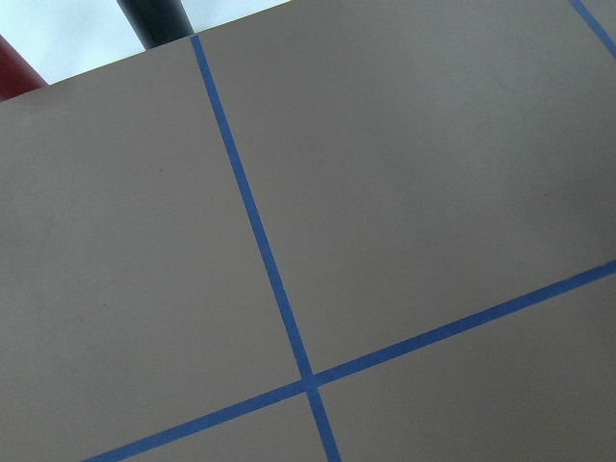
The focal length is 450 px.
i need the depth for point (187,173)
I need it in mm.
roughly 449 mm
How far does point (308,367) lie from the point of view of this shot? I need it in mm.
roughly 376 mm
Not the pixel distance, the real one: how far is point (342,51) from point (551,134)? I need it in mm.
roughly 229 mm
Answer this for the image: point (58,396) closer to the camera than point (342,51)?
yes
